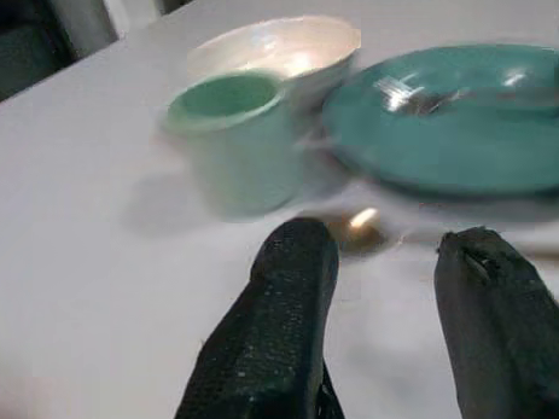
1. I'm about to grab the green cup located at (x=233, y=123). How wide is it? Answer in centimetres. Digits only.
7.1
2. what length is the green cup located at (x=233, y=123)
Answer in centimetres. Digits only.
10.4
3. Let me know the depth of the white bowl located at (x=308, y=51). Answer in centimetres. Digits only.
48.9
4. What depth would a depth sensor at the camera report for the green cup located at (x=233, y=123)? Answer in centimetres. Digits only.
29.6
